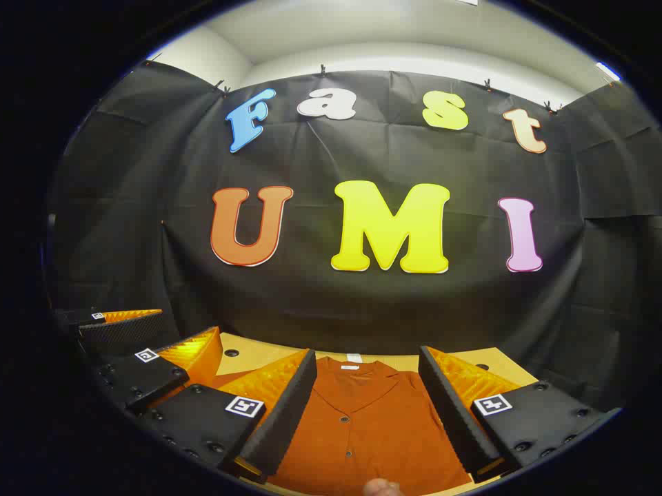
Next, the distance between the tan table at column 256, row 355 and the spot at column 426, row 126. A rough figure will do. 115 cm
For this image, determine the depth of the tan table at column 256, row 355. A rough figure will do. 66 cm
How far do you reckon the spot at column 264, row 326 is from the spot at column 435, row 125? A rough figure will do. 109 cm
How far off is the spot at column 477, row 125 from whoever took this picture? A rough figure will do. 66 cm
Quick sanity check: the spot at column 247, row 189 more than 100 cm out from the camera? no
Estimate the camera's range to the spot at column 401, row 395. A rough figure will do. 43 cm
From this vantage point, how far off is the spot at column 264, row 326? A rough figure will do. 73 cm
